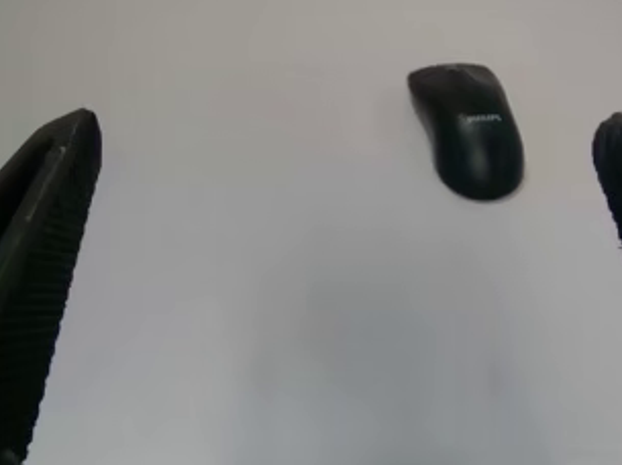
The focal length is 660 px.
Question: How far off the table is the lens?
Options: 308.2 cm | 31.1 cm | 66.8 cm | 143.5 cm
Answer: 31.1 cm

